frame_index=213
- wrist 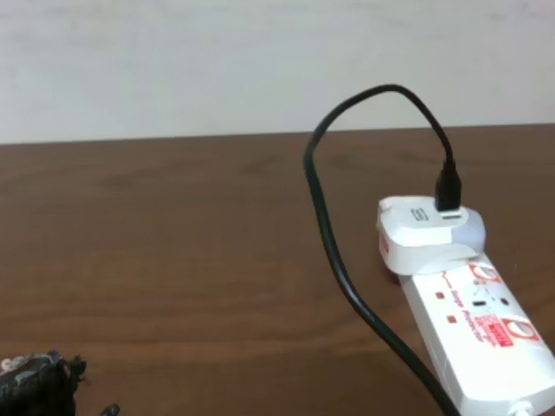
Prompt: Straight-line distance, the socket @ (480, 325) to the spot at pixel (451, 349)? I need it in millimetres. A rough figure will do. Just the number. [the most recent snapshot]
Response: 28

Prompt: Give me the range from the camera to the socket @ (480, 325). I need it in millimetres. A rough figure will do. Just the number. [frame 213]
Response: 301

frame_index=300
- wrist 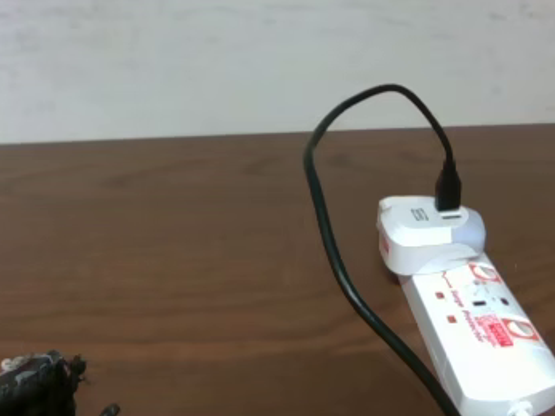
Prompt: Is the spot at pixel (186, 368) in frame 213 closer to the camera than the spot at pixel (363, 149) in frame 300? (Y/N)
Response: Y.

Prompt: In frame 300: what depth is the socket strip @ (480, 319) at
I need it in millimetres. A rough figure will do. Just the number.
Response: 307

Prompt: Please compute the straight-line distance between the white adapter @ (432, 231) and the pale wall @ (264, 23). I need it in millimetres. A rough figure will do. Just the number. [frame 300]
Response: 335

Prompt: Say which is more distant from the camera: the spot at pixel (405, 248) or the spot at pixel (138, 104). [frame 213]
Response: spot at pixel (138, 104)

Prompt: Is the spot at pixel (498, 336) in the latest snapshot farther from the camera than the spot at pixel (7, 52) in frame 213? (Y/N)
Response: N.

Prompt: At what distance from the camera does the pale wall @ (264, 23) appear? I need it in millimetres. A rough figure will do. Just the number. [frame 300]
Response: 566

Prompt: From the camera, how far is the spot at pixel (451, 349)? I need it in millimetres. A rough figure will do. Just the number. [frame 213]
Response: 288

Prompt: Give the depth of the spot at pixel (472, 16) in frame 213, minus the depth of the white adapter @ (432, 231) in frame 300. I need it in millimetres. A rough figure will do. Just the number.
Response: 233

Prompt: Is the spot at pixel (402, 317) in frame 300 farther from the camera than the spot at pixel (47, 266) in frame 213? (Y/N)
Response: N.

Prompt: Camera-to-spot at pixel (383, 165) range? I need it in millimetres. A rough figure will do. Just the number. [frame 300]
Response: 539

